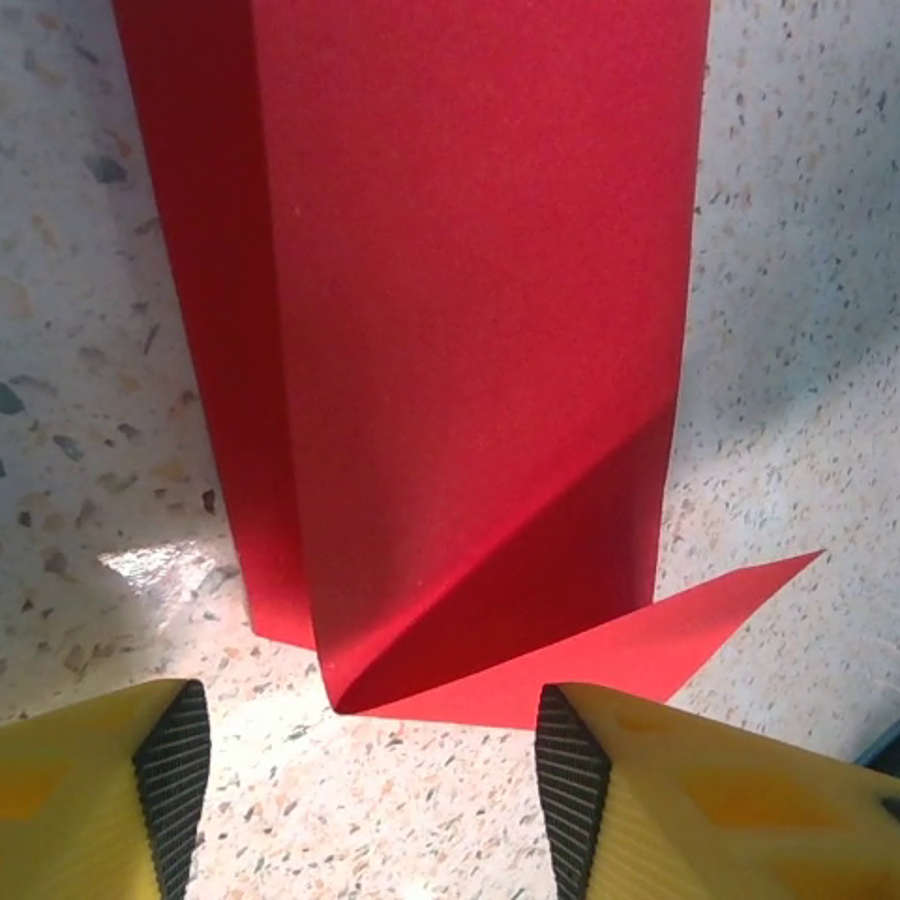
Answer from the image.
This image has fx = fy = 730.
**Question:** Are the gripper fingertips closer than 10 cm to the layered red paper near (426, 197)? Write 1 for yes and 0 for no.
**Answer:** 1

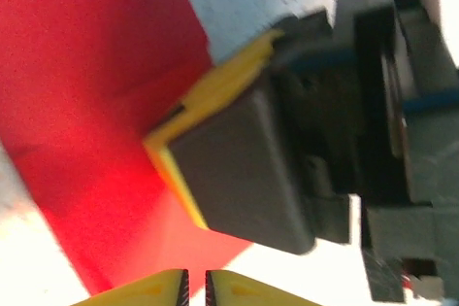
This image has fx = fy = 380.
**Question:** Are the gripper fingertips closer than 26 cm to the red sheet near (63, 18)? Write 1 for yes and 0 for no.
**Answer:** 1

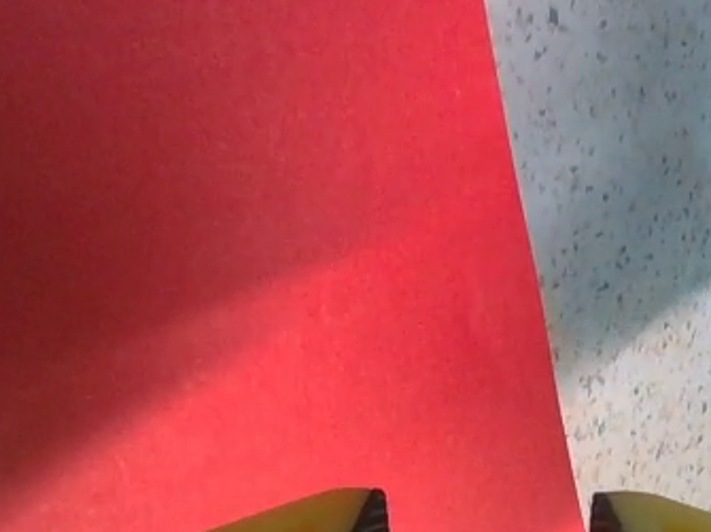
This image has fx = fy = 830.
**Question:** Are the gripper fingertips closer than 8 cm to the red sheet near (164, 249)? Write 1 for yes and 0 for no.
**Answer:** 1

